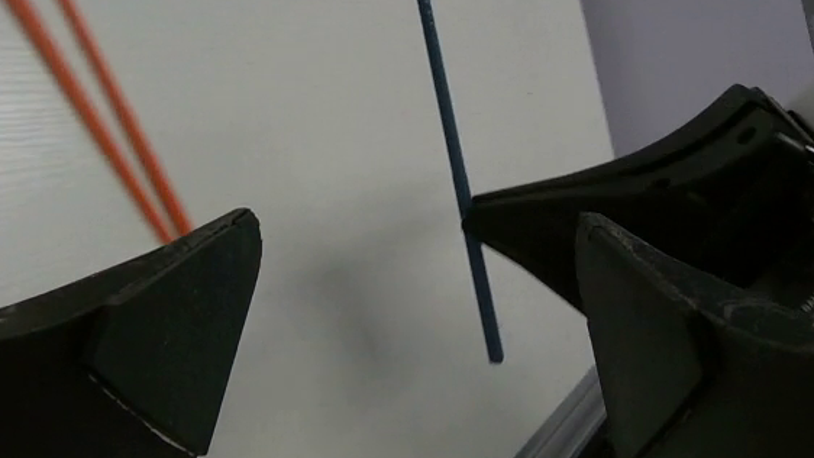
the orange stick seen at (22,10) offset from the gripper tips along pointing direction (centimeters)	12.0
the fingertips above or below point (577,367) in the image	above
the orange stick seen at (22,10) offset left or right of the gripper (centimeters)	17.3 left
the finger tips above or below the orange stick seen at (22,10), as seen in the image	below
